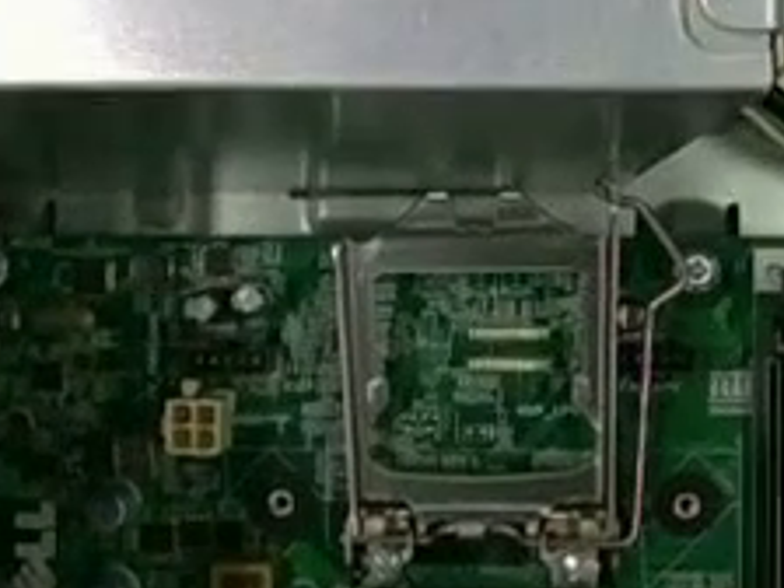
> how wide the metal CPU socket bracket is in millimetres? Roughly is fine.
49
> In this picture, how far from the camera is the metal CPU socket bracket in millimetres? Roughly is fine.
254
